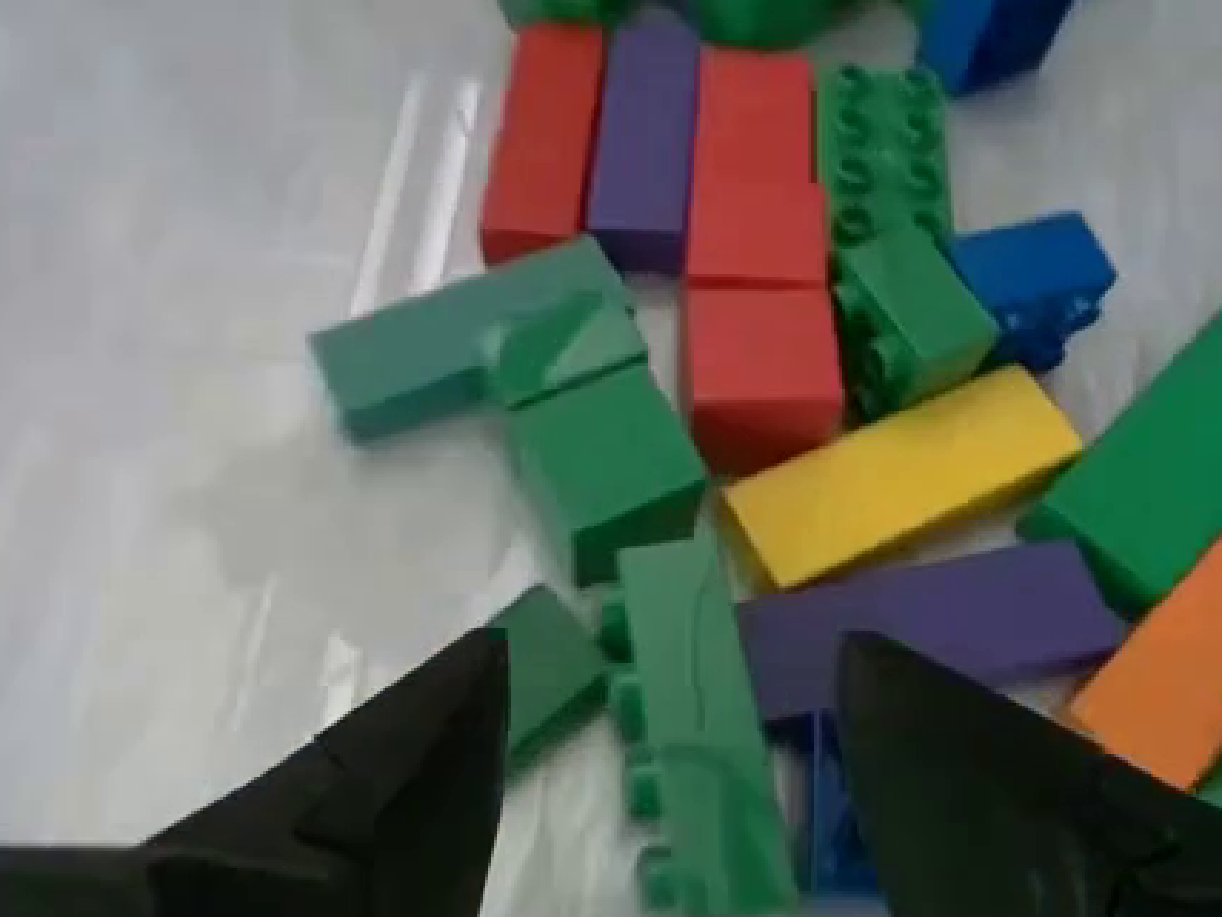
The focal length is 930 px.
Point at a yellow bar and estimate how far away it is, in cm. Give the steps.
Pixel: (940, 461)
Opposite edges: (883, 421), (927, 527)
Apparent span = √((927 − 883)² + (527 − 421)²) = 115 px
Real span ≈ 2.4 cm
Distance = focal length × real span / apparent span = 930 × 2.4 / 115 = 19.4 cm
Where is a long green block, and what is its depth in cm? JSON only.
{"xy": [680, 695], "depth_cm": 16.4}
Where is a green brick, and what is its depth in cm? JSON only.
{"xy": [1180, 461], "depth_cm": 19.4}
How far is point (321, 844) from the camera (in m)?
0.061
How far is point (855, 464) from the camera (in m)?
0.192
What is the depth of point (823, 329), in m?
0.191
